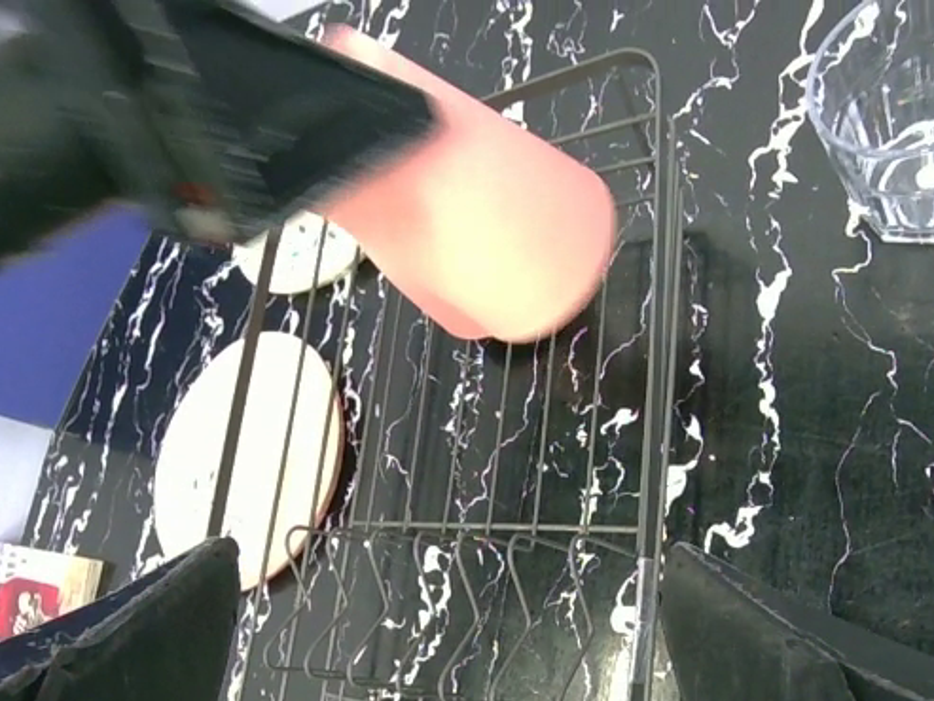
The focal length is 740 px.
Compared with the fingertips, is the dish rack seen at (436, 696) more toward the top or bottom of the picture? Bottom.
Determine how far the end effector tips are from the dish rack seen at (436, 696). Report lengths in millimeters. 308 mm.
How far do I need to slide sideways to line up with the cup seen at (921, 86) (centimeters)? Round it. Right: 24 cm.
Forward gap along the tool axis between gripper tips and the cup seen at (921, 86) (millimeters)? 303 mm.
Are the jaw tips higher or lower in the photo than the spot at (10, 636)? Higher.
